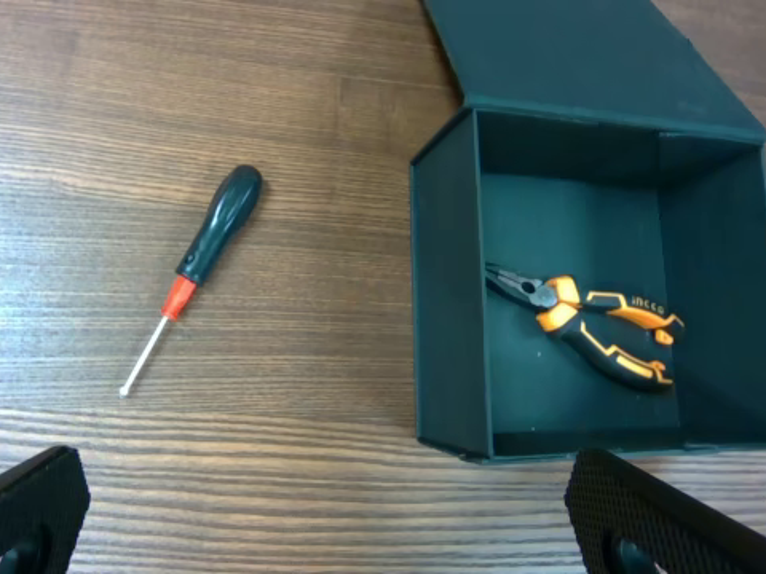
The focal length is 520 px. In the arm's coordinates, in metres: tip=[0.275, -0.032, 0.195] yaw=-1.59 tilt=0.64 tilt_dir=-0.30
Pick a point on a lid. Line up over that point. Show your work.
Lid: pixel (580, 58)
Going straight down, the gripper lands at: (252, 401)
Gap right in the picture ≈ 0.186 m
Gap up in the picture ≈ 0.208 m
Picture right, in the arm's axes = (cos(yaw), sin(yaw)) = (cos(-1.59), sin(-1.59)) = (-0.019, -1.000)
Picture up, in the arm's axes = (-sin(yaw), cos(yaw)) = (1.000, -0.019)
Move = gap right * picture right + gap up * picture up = 0.186 * (-0.019, -1.000) + 0.208 * (1.000, -0.019) = (0.204, -0.190) m
Target = tip + move = (0.275, -0.032) + (0.204, -0.190) = (0.479, -0.222) m
Length of the move = sqrt(0.204^2 + (-0.190)^2) = 0.279 m
Lined up to begin with (within 0.02 m)? 0.279 >= 0.02, so no
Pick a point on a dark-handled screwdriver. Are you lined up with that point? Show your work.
Dark-handled screwdriver: pixel (236, 196)
Going straight down, the gripper lands at: (252, 401)
Gap right in the picture ≈ -0.014 m
Gap up in the picture ≈ 0.115 m
Picture right, in the arm's axes = (cos(yaw), sin(yaw)) = (cos(-1.59), sin(-1.59)) = (-0.019, -1.000)
Picture up, in the arm's axes = (-sin(yaw), cos(yaw)) = (1.000, -0.019)
Move = gap right * picture right + gap up * picture up = -0.014 * (-0.019, -1.000) + 0.115 * (1.000, -0.019) = (0.115, 0.012) m
Target = tip + move = (0.275, -0.032) + (0.115, 0.012) = (0.390, -0.020) m
Length of the move = sqrt(0.115^2 + 0.012^2) = 0.116 m
Lined up (within 0.02 m)? 0.116 >= 0.02, so no
